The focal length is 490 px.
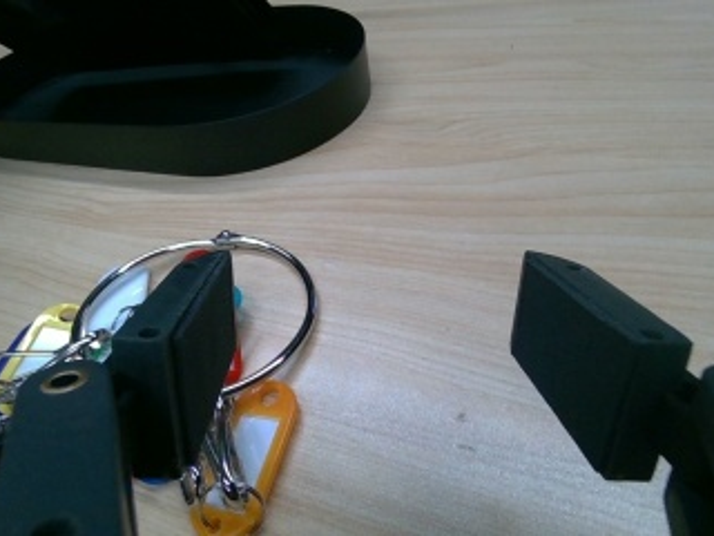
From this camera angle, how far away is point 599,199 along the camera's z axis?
0.197 metres

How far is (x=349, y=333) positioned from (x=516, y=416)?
0.193ft

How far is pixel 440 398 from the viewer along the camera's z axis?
145mm

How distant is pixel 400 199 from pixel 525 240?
56 millimetres

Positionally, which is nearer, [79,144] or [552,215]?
[552,215]

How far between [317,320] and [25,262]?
6.00 inches

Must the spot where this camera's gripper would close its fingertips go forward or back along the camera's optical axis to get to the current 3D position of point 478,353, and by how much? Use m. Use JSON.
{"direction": "forward", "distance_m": 0.042}

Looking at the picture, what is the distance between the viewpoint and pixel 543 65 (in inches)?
11.14

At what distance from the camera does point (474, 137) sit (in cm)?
24.0

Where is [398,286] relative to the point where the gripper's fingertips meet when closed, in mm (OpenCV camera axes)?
(11, -2, 66)

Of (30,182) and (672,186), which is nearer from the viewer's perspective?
(672,186)

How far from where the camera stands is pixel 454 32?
0.334m

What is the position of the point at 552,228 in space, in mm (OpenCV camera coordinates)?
(74, -15, 189)

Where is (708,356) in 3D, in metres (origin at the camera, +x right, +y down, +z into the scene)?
(0.102, 0.026, 0.144)

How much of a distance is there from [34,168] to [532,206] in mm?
282

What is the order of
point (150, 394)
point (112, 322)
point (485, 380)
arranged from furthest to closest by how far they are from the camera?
1. point (112, 322)
2. point (485, 380)
3. point (150, 394)

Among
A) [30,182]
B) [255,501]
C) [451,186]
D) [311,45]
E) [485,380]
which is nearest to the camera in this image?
[255,501]

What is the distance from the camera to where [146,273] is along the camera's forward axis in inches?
7.71

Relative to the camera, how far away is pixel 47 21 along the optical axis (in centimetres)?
27.0

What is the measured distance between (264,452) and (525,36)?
299mm

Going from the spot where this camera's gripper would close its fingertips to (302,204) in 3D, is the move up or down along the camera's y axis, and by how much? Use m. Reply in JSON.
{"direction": "up", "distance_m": 0.038}

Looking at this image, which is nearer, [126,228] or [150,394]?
[150,394]

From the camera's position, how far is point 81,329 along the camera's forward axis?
169 millimetres

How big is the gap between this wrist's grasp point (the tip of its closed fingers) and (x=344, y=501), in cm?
5.6

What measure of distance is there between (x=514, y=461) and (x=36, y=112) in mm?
387

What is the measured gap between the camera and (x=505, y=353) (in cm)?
15.3

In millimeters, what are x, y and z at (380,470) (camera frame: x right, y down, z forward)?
(6, 55, 132)
